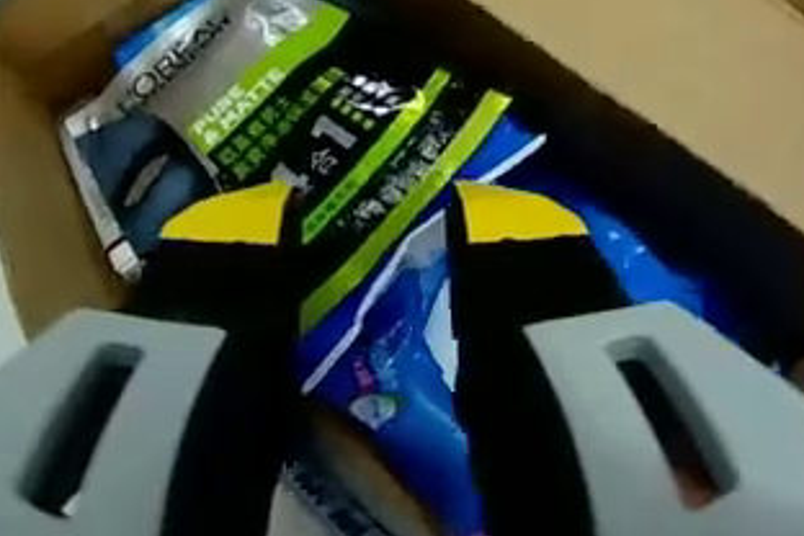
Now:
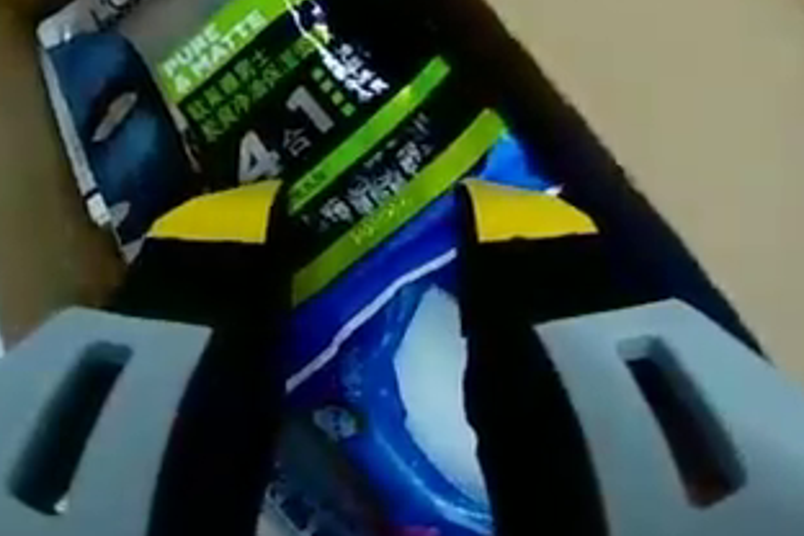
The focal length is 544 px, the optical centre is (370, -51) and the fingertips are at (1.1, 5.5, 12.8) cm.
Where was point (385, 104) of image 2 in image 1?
[401, 111]
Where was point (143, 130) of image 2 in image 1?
[175, 183]
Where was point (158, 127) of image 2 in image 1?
[190, 177]
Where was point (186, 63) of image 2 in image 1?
[214, 120]
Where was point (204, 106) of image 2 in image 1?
[234, 152]
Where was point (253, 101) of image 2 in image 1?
[280, 138]
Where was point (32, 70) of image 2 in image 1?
[59, 152]
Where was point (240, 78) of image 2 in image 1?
[266, 122]
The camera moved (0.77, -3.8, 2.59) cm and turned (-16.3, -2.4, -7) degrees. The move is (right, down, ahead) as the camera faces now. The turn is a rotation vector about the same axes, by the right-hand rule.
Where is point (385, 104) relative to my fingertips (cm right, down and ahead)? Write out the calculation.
Same point in image 1: (401, 111)
Lens distortion: small
With the camera's turn undone = (401, 111) rotated by (16.3, 2.4, 7) degrees = (412, -44)
Shift in y = -44 − 104 = -148 px
Pixels from centre = -44 − (-51) = 7 px
Depth = (focal length × move down − pixels from centre × move ahead) / shift = (544 × (-3.8) − 7 × 2.59) / (-148) = (-2067.2 − 18.13) / (-148) = -2085.33 / (-148) = 14.1 cm
Right of the camera = (x − centre x) × depth / focal length = (385 − 370) × 14.1 / 544 = 0.4 cm
Down from the camera = (y − centre y) × depth / focal length = (104 − (-51)) × 14.1 / 544 = 4.0 cm
Offset = (right, down, depth) − fingertips = (0.4, 4.0, 14.1) − (1.1, 5.5, 12.8) = (-0.7, -1.5, 1.3) cm
Between the fingers? maybe
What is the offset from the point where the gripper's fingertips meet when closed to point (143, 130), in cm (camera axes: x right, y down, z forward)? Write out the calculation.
Same point in image 1: (175, 183)
Lens distortion: noticeable, but triangulation still works here
With the camera's turn undone = (175, 183) rotated by (16.3, 2.4, 7) degrees = (197, -7)
Shift in y = -7 − 130 = -137 px
Pixels from centre = -7 − (-51) = 44 px
Depth = (focal length × move down − pixels from centre × move ahead) / shift = (544 × (-3.8) − 44 × 2.59) / (-137) = (-2067.2 − 113.96) / (-137) = -2181.16 / (-137) = 15.9 cm
Right of the camera ≈ -7.4 cm
Down from the camera ≈ 5.9 cm
Offset = (right, down, depth) − fingertips = (-7.4, 5.9, 15.9) − (1.1, 5.5, 12.8) = (-8.5, 0.4, 3.1) cm
Between the fingers? no
